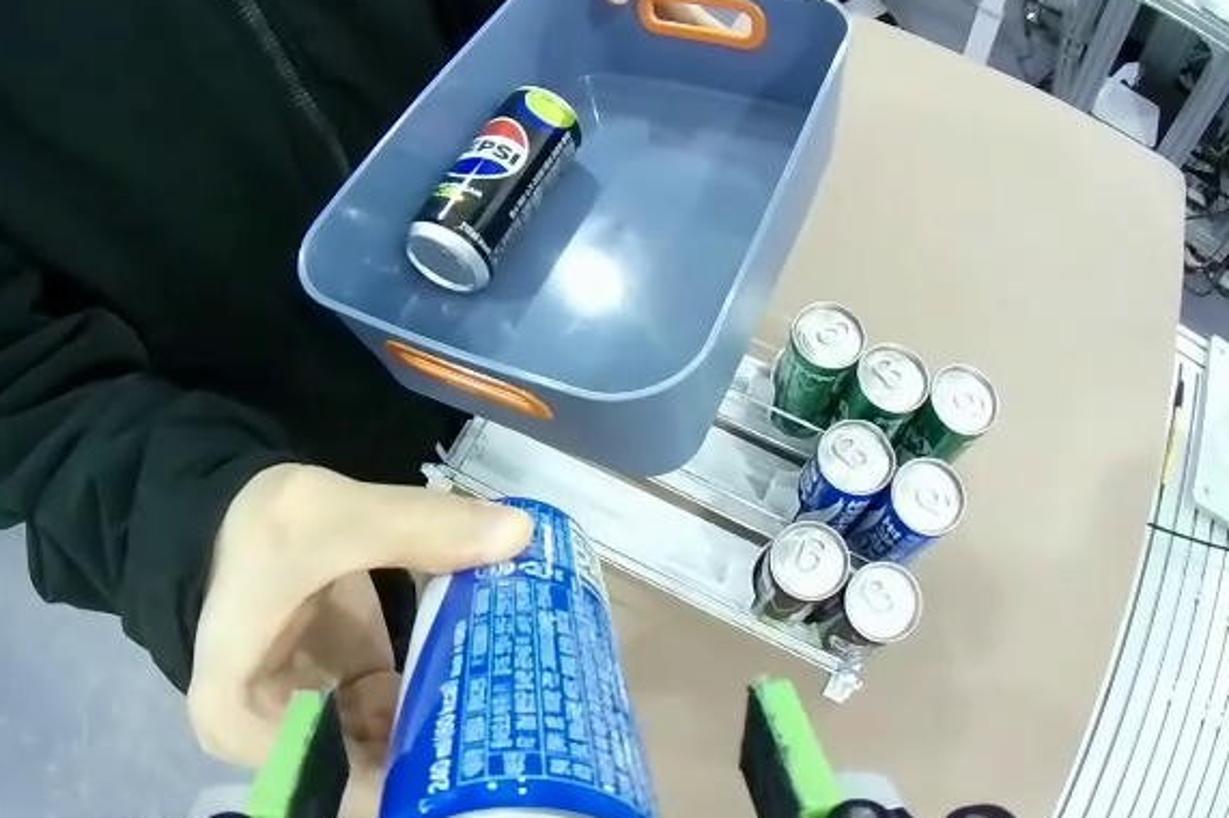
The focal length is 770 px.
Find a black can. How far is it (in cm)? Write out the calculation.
Pixel: (493, 188)
Edge pixels: (456, 163), (528, 211)
Size in the image = √((528 − 456)² + (211 − 163)²) = 87 px
True size ≈ 4.6 cm
Distance = focal length × true size ÷ size in the image = 770 × 4.6 ÷ 87 = 40.7 cm
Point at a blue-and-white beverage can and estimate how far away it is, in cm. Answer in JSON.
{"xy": [511, 743], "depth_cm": 11.6}
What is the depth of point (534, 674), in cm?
13.5
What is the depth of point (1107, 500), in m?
0.57
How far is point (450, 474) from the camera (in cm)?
64.4
